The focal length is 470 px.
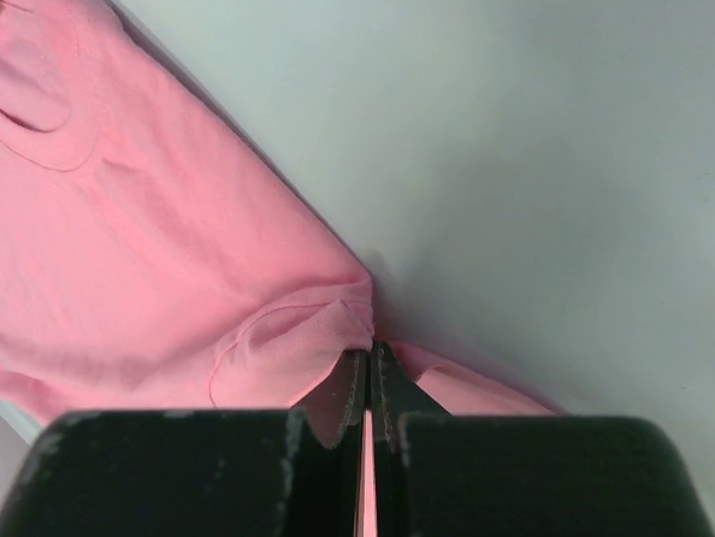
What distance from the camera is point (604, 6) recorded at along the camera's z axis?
0.083m

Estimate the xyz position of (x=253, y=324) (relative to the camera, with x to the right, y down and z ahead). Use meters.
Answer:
(-0.043, 0.023, 0.194)

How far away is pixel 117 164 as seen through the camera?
0.709 ft

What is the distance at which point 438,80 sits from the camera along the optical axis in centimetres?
10.7

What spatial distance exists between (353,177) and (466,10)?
5.3 centimetres

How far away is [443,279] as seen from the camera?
0.135 m

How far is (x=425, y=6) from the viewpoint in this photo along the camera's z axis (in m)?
0.101

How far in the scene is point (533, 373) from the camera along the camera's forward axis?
13.4cm

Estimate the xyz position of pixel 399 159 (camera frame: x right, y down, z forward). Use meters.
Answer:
(0.011, -0.028, 0.123)

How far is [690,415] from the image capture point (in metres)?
0.113

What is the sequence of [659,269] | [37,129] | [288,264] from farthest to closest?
[37,129]
[288,264]
[659,269]

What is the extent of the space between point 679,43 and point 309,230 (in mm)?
112

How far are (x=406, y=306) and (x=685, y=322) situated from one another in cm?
7.4

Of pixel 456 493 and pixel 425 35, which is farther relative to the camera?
pixel 425 35

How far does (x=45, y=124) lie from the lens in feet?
0.792

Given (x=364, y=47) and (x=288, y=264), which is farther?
(x=288, y=264)

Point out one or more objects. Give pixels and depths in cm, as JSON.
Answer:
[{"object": "pink sleeve", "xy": [324, 342], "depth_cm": 16.3}]

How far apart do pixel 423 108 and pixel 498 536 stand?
10.0cm
